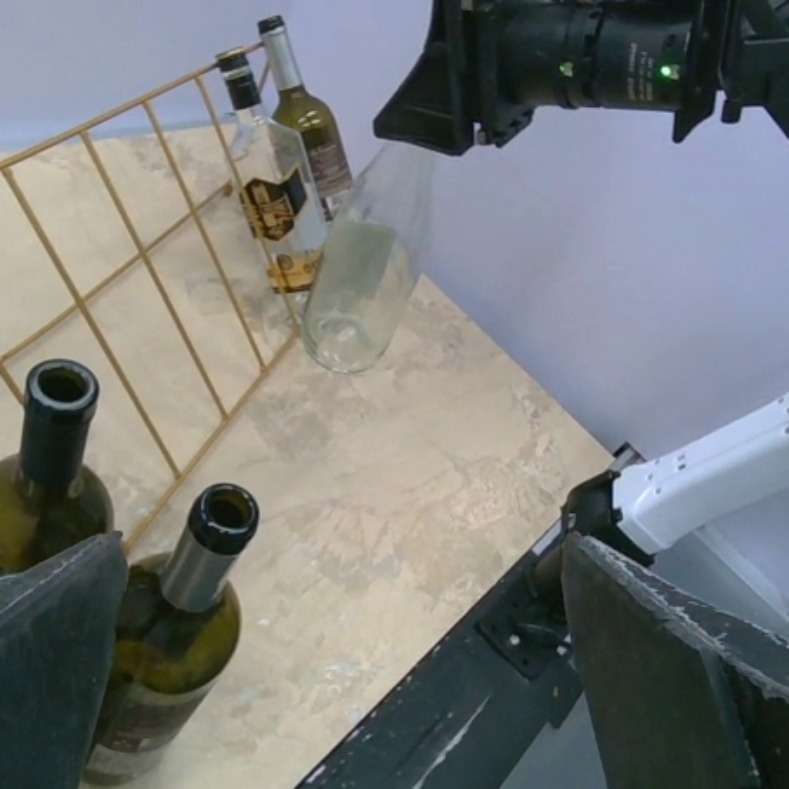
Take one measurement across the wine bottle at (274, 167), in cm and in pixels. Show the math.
True size: about 7.4 cm
Endpoints: (239, 178), (308, 158)
Apparent size = sqrt((308 - 239)^2 + (178 - 158)^2) = 72 px
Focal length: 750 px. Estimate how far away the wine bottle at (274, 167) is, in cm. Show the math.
Depth = focal length * true size / apparent size = 750 * 7.4 / 72 = 77.1 cm
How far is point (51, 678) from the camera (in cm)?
10.8
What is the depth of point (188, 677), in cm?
36.5
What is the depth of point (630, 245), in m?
0.852
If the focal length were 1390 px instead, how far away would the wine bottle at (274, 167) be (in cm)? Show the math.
Depth = focal length * true size / apparent size = 1390 * 7.4 / 72 = 142.9 cm
